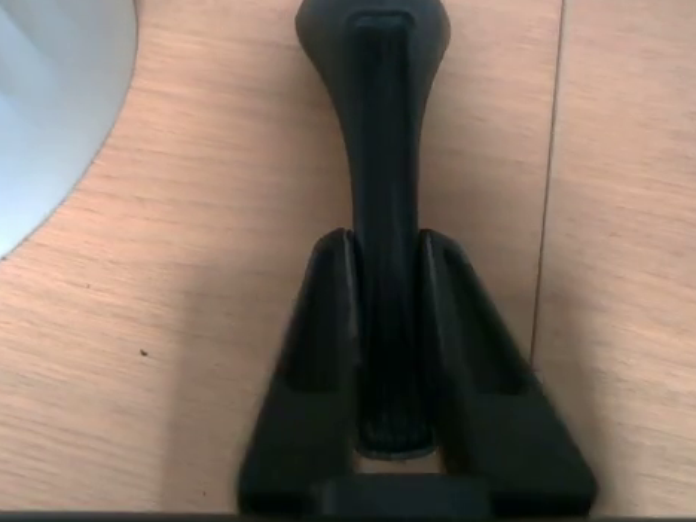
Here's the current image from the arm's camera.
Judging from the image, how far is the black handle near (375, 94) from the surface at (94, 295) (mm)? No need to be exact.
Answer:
Approx. 99 millimeters.
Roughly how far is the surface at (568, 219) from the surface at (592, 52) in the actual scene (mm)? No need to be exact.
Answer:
Approx. 71 millimeters.
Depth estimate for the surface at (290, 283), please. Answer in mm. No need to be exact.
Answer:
Approx. 143 millimeters.
